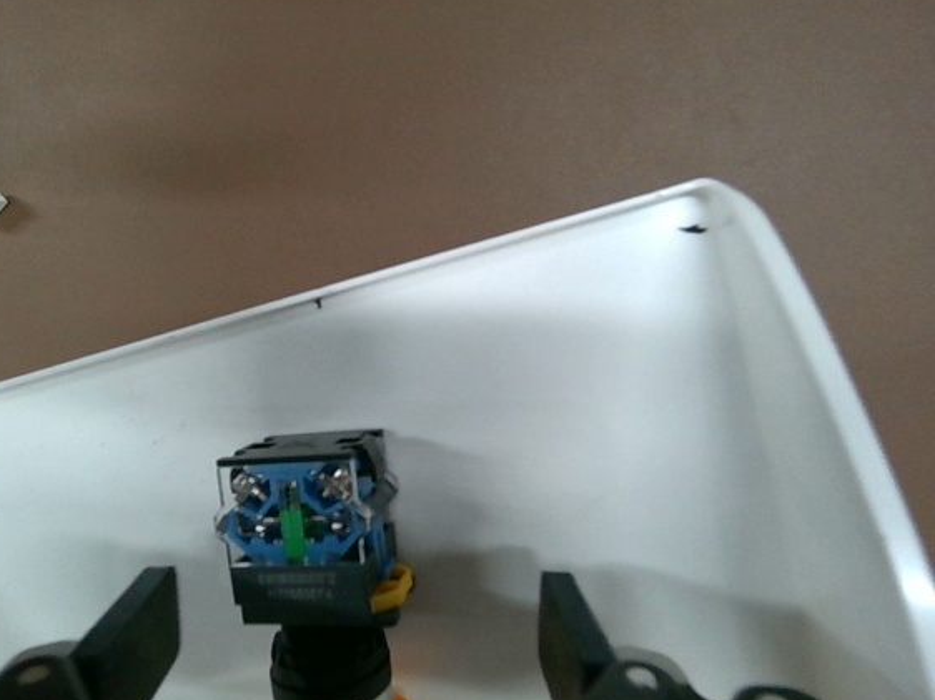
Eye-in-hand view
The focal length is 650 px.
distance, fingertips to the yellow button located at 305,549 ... 0.8 inches
